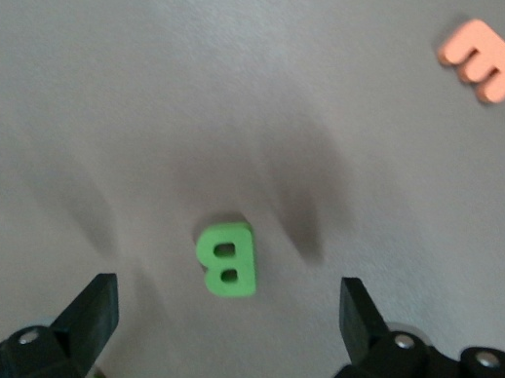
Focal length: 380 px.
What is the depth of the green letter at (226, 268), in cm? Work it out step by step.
Real span ≈ 3.2 cm
Opposite edges: (223, 223), (228, 296)
Apparent span = √((228 - 223)² + (296 - 223)²) = 73 px
Distance = focal length × real span / apparent span = 380 × 3.2 / 73 = 16.7 cm
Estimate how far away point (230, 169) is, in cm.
16.6
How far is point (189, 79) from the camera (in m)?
0.162
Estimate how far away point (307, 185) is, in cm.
16.6
